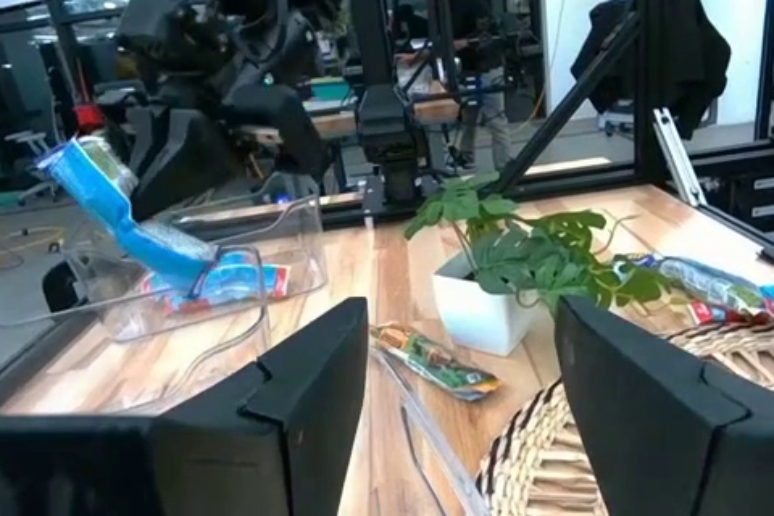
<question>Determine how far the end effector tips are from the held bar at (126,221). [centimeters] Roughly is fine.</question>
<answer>29 cm</answer>
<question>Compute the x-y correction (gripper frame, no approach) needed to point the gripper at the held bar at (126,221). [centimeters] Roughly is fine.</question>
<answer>19 cm left / 5 cm down</answer>
